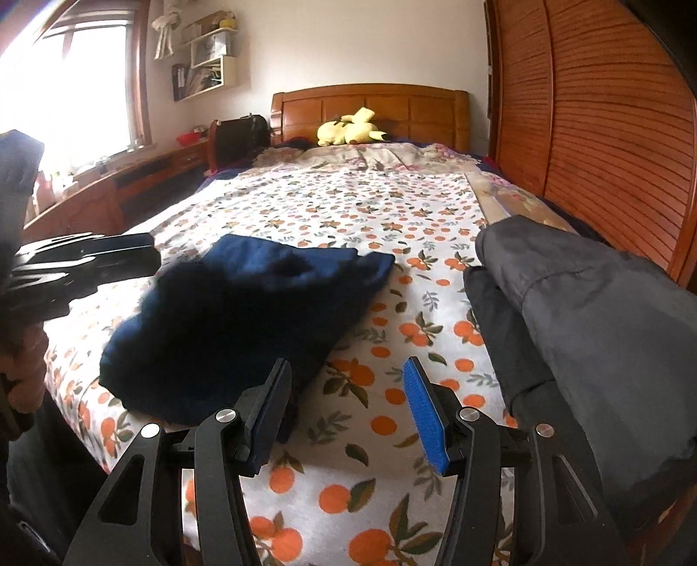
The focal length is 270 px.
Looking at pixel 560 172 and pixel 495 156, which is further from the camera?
pixel 495 156

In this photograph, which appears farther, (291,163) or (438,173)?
(291,163)

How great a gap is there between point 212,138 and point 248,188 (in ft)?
2.097

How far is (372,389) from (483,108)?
2153 mm

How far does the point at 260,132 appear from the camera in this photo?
65.19 inches

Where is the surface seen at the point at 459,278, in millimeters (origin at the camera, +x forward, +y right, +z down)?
(385, 168, -27)

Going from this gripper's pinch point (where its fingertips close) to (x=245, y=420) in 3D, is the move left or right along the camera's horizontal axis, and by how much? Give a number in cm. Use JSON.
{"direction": "left", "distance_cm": 3.4}

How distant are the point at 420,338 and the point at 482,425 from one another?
23.2 centimetres

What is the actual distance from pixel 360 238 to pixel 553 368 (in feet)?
1.387

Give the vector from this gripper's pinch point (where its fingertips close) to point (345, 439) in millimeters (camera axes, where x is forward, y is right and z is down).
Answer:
(46, -4, 68)

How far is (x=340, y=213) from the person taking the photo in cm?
64.2

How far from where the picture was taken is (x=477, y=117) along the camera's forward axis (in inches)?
58.88

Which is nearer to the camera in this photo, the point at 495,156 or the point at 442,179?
the point at 442,179

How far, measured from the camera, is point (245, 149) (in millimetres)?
1509

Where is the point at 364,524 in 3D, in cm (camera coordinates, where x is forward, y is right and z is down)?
(11.9, 0.9, 13.9)

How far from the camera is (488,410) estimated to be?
0.190 meters

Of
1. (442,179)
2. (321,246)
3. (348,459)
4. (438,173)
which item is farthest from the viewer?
(438,173)

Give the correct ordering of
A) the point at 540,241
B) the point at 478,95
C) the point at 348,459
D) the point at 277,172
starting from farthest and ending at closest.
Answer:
the point at 478,95
the point at 277,172
the point at 540,241
the point at 348,459

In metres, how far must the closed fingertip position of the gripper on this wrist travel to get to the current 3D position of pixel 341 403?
0.092

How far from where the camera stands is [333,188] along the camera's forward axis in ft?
2.786

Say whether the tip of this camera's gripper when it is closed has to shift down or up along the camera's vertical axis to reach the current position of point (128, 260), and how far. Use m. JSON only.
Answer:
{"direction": "up", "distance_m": 0.058}

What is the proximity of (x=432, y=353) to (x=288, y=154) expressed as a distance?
1688mm

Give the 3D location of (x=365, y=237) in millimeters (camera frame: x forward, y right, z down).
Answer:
(516, 31, -115)

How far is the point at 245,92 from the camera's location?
1650 millimetres

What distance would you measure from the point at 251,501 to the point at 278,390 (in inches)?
5.00

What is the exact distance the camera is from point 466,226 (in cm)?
51.8

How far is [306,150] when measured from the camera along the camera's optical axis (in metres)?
1.556
